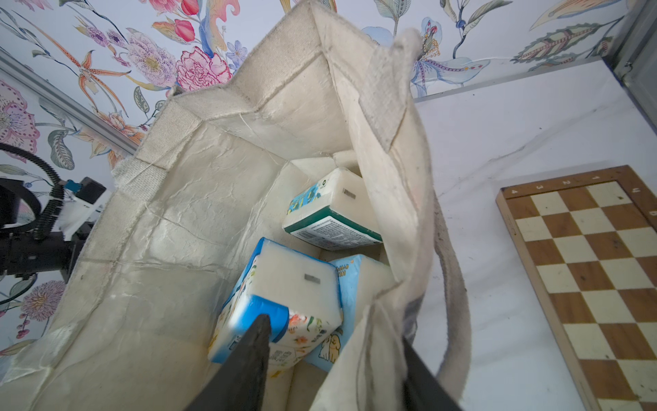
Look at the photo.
the cream canvas bag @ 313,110 forward distance from tips along the tool axis:
5.3 inches
gripper-frame vertical shift to the cream canvas bag:
Up: 2.5 inches
the blue-and-white tissue pack @ 286,286 distance from fingertips:
4.5 inches
the wooden chessboard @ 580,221 from gripper fingertips:
12.7 inches
fingertip-to-cream canvas bag lateral offset:
Left: 0.3 inches
